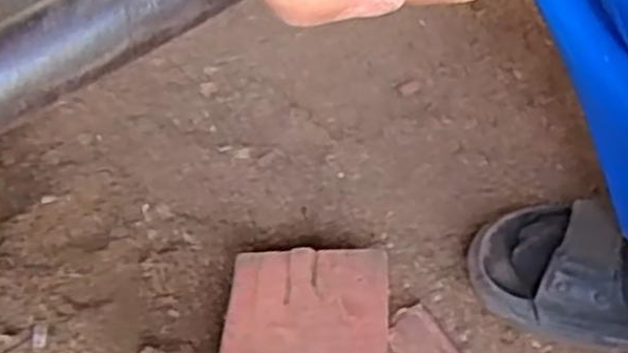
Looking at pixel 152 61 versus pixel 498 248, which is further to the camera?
pixel 152 61

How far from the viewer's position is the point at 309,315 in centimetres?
51.2

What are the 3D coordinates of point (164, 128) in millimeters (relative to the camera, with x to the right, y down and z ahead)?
(-124, -40, 687)

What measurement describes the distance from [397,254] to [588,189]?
0.168 m

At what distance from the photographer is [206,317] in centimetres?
57.0

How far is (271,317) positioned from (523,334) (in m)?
0.173

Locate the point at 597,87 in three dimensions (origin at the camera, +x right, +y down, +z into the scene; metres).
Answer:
(0.153, -0.048, 0.446)

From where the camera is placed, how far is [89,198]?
2.024 ft

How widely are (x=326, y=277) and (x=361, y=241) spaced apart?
0.097 m

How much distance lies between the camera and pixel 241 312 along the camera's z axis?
515mm

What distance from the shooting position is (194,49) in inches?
29.86

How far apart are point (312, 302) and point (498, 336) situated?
5.26 inches

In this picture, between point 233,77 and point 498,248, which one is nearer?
point 498,248

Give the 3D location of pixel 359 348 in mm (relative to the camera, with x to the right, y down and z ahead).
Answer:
(27, 101, 493)

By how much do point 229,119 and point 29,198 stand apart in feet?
0.589

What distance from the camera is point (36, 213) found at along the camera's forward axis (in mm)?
596

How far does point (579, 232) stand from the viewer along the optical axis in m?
0.548

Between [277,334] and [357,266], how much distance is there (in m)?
0.070

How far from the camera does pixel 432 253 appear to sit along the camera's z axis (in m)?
0.611

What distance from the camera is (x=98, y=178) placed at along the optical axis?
2.086ft
